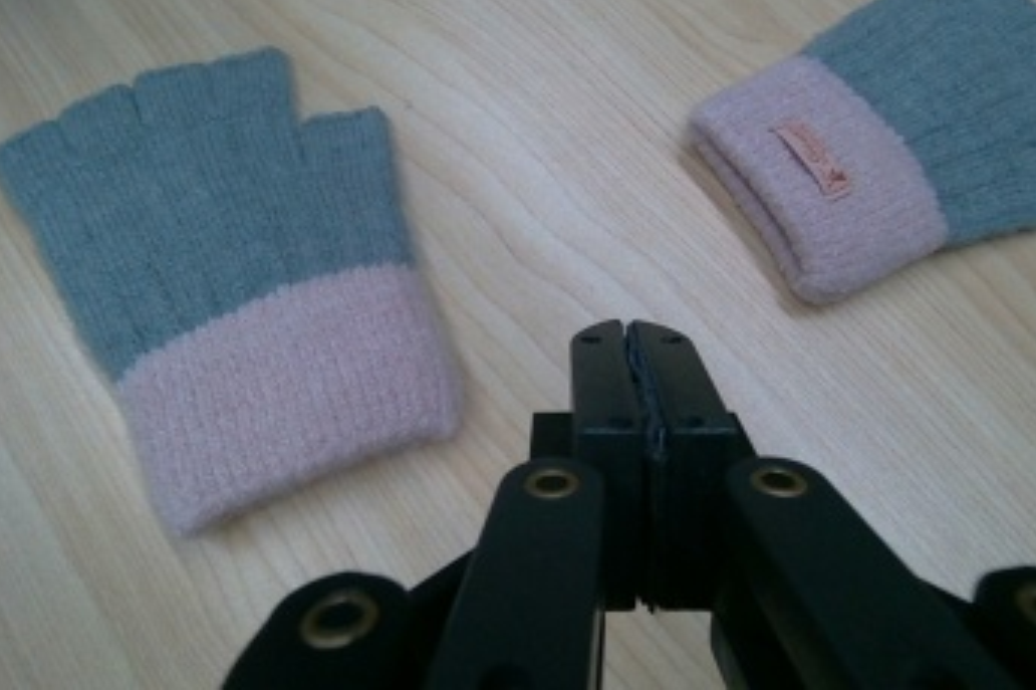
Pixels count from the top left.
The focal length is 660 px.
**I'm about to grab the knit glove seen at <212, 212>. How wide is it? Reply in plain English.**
The width of the knit glove seen at <212, 212> is 93 millimetres.

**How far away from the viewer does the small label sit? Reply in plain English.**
The small label lies at roughly 206 millimetres from the camera.

